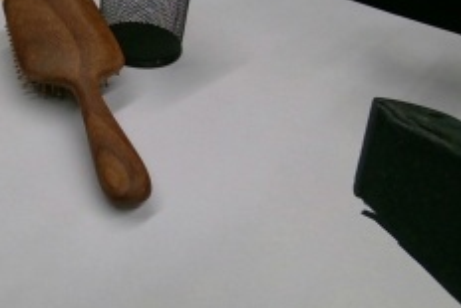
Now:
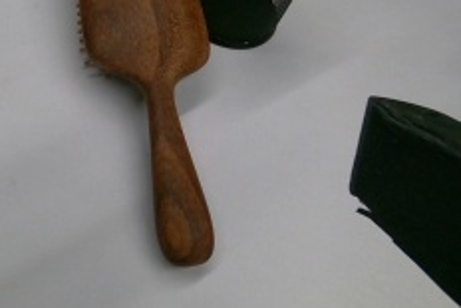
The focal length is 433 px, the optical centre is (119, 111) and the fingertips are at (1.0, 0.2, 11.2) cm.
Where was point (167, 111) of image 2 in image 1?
[93, 96]
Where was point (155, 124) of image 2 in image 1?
[86, 107]
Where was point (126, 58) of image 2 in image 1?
[53, 66]
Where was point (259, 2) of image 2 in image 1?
[163, 35]
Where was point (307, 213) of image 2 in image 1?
[235, 165]
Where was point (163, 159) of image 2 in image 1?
[95, 128]
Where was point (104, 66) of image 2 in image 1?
[36, 77]
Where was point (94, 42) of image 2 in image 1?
[26, 61]
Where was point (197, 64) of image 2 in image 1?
[114, 66]
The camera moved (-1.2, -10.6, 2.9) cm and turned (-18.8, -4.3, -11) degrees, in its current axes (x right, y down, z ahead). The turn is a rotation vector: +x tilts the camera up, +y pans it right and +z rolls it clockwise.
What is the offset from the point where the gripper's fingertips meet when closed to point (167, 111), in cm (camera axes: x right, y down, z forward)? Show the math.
Same point in image 1: (93, 96)
Lens distortion: small
With the camera's turn undone = (93, 96) rotated by (18.8, 4.3, 11) degrees = (143, -54)
Disparity in y = -54 - 111 = -165 px
Pixels from centre = -54 - 111 = -165 px
Depth = (focal length * move down - pixels from centre * move ahead) / disparity = (433 * (-10.6) - (-165) * 2.9) / (-165) = (-4589.8 - (-478.5)) / (-165) = -4111.3 / (-165) = 24.9 cm
Right of the camera = (x - centre x) * depth / focal length = (167 - 119) * 24.9 / 433 = 2.8 cm
Down from the camera = (y - centre y) * depth / focal length = (111 - 111) * 24.9 / 433 = 0.0 cm
Offset = (right, down, depth) - fingertips = (2.8, 0.0, 24.9) - (1.0, 0.2, 11.2) = (1.8, -0.2, 13.7) cm
Between the fingers? no
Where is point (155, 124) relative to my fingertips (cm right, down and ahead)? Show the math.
Same point in image 1: (86, 107)
Lens distortion: small
With the camera's turn undone = (86, 107) rotated by (18.8, 4.3, 11) degrees = (133, -43)
Disparity in y = -43 - 124 = -167 px
Pixels from centre = -43 - 111 = -154 px
Depth = (focal length * move down - pixels from centre * move ahead) / disparity = (433 * (-10.6) - (-154) * 2.9) / (-167) = (-4589.8 - (-446.6)) / (-167) = -4143.2 / (-167) = 24.8 cm
Right of the camera = (x - centre x) * depth / focal length = (155 - 119) * 24.8 / 433 = 2.1 cm
Down from the camera = (y - centre y) * depth / focal length = (124 - 111) * 24.8 / 433 = 0.7 cm
Offset = (right, down, depth) - fingertips = (2.1, 0.7, 24.8) - (1.0, 0.2, 11.2) = (1.1, 0.5, 13.6) cm
Between the fingers? no
